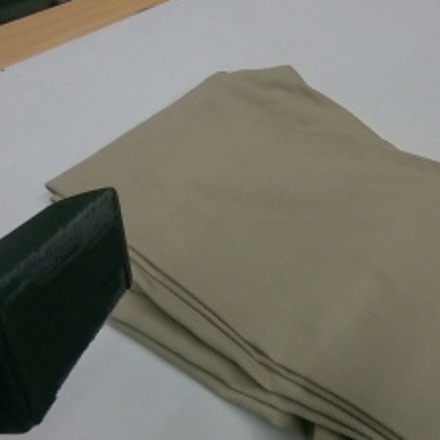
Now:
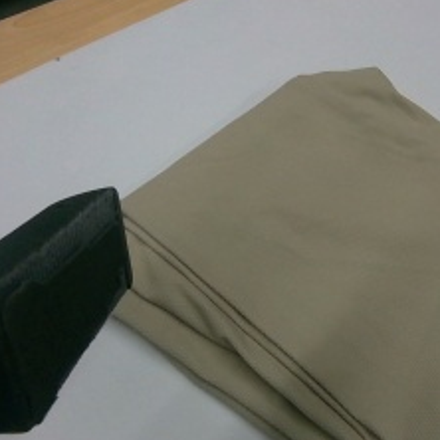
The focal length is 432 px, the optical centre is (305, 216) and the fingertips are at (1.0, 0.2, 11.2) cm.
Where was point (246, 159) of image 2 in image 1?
[166, 141]
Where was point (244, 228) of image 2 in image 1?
[160, 197]
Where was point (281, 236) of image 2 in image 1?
[192, 202]
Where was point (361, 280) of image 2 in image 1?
[262, 234]
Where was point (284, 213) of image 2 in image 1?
[197, 183]
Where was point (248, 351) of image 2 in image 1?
[156, 293]
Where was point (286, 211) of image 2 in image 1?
[199, 181]
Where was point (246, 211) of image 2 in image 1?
[163, 183]
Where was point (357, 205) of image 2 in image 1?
[263, 174]
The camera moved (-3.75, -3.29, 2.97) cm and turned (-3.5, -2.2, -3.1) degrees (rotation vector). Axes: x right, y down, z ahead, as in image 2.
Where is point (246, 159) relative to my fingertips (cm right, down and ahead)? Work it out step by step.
Same point in image 1: (166, 141)
Lens distortion: small
With the camera's turn undone = (166, 141) rotated by (3.5, 2.2, 3.1) degrees = (187, 108)
Parallax in x = 187 - 246 = -59 px
Pixels from centre = 187 - 305 = -118 px
Depth = (focal length · move right - pixels from centre · move ahead) / parallax = (432 · (-3.75) - (-118) · 2.97) / (-59) = (-1620 - (-350.46)) / (-59) = -1269.54 / (-59) = 21.5 cm
Right of the camera = (x - centre x) · depth / focal length = (246 - 305) · 21.5 / 432 = -2.9 cm
Down from the camera = (y - centre y) · depth / focal length = (159 - 216) · 21.5 / 432 = -2.8 cm
Offset = (right, down, depth) - fingertips = (-2.9, -2.8, 21.5) - (1.0, 0.2, 11.2) = (-3.9, -3.0, 10.3) cm
Between the fingers? no
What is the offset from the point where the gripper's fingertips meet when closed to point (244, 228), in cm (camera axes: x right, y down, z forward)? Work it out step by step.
Same point in image 1: (160, 197)
Lens distortion: small
With the camera's turn undone = (160, 197) rotated by (3.5, 2.2, 3.1) degrees = (179, 164)
Parallax in x = 179 - 244 = -65 px
Pixels from centre = 179 - 305 = -126 px
Depth = (focal length · move right - pixels from centre · move ahead) / parallax = (432 · (-3.75) - (-126) · 2.97) / (-65) = (-1620 - (-374.22)) / (-65) = -1245.78 / (-65) = 19.2 cm
Right of the camera = (x - centre x) · depth / focal length = (244 - 305) · 19.2 / 432 = -2.7 cm
Down from the camera = (y - centre y) · depth / focal length = (228 - 216) · 19.2 / 432 = 0.5 cm
Offset = (right, down, depth) - fingertips = (-2.7, 0.5, 19.2) - (1.0, 0.2, 11.2) = (-3.7, 0.3, 8.0) cm
Between the fingers? no
